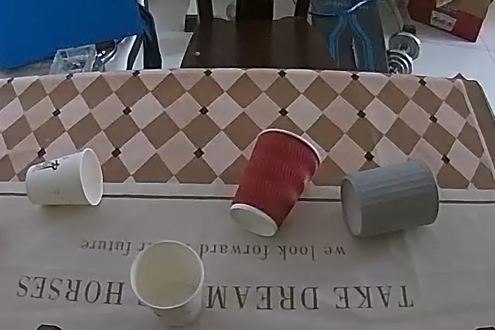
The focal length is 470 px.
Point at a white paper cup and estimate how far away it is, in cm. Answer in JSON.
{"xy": [168, 283], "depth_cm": 49.6}
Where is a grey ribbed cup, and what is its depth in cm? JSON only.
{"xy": [389, 197], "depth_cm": 52.5}
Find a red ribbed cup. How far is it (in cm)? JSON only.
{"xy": [273, 180], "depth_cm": 54.4}
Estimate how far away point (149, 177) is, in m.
0.623
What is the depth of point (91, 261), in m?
0.547
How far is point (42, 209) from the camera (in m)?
0.587
